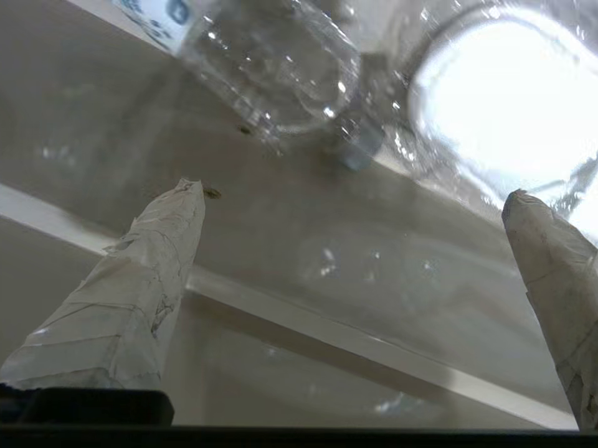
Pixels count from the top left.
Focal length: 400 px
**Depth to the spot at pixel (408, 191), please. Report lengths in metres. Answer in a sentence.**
The depth of the spot at pixel (408, 191) is 0.26 meters.

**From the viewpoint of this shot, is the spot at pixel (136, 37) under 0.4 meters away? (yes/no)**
yes

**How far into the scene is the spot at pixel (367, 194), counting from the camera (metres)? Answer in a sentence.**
The range from the camera to the spot at pixel (367, 194) is 0.25 meters.

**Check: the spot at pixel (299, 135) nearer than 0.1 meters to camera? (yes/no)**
no

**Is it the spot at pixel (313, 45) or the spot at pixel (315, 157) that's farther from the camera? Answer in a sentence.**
When the spot at pixel (313, 45) and the spot at pixel (315, 157) are compared by camera distance, the farther is the spot at pixel (315, 157).

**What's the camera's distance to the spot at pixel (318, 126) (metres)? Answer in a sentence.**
The distance from the camera to the spot at pixel (318, 126) is 0.22 meters.

